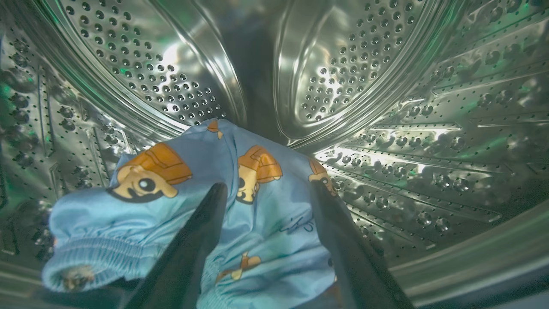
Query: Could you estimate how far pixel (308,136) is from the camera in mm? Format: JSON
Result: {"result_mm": 342}
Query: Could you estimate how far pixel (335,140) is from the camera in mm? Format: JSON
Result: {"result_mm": 330}
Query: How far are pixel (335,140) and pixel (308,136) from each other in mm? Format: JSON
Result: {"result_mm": 43}
